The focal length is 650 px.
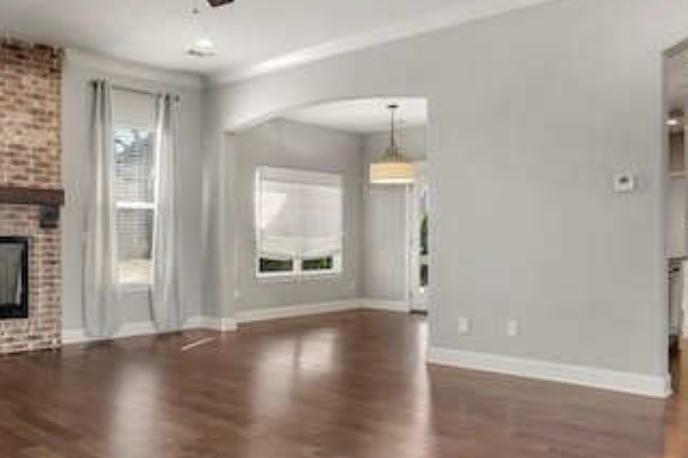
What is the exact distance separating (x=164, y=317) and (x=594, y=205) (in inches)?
183

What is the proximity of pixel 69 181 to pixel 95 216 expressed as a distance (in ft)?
1.49

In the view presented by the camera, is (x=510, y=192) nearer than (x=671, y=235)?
Yes

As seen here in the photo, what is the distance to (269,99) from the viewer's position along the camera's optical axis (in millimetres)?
7392

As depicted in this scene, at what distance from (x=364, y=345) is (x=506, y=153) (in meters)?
2.56

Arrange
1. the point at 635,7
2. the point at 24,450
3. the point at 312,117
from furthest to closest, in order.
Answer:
the point at 312,117, the point at 635,7, the point at 24,450

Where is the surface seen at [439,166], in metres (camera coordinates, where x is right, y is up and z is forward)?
(0.80, 0.55, 6.04)

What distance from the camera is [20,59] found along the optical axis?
6.18 m

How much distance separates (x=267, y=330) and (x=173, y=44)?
11.8 feet

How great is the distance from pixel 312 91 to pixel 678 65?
3.60 m

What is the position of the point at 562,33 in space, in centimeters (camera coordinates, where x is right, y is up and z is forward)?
(162, 149, 539)

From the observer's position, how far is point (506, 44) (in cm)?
566

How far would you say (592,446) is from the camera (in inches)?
148

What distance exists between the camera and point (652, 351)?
5.01m

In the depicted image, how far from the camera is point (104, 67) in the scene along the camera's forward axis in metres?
6.96

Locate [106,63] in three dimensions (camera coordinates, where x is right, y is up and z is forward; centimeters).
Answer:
(-264, 184, 695)

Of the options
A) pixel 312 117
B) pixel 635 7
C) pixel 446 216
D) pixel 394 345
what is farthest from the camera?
pixel 312 117

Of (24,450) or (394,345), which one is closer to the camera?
(24,450)

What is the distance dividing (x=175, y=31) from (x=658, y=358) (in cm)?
480

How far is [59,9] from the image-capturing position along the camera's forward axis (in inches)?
209

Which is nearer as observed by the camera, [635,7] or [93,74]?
[635,7]

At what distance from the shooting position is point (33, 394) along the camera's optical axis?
4.37 meters

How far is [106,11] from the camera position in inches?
213
